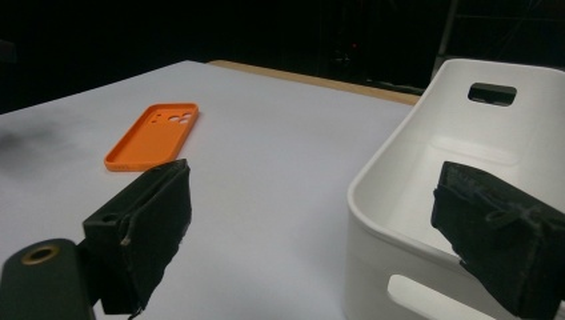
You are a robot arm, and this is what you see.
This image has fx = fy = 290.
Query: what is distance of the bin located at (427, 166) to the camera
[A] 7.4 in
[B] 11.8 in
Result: B
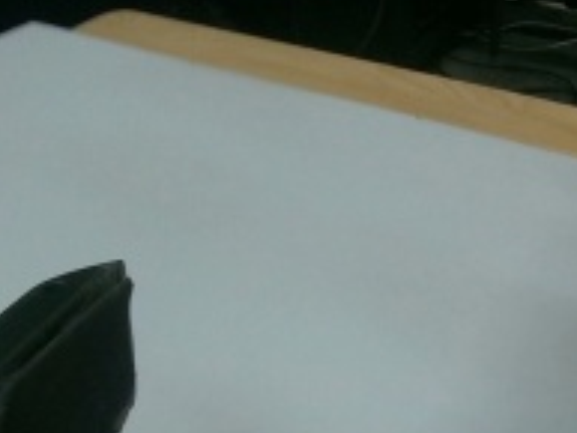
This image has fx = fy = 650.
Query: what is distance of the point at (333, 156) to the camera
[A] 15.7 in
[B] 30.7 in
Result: A
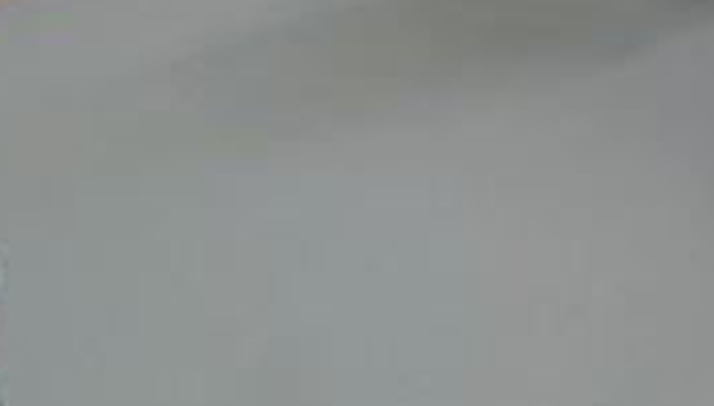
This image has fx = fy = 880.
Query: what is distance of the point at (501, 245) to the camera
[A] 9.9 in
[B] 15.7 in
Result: A
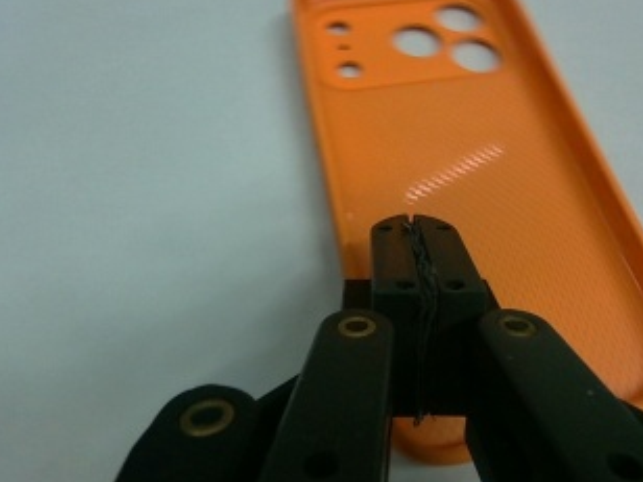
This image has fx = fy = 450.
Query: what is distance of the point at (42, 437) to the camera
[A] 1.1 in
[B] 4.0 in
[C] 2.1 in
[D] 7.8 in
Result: B
